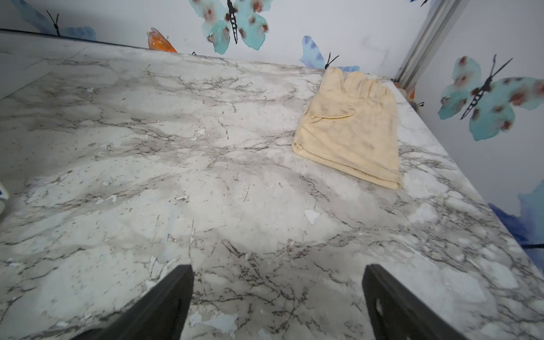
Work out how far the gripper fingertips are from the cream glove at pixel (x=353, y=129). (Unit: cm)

22.6 centimetres away.

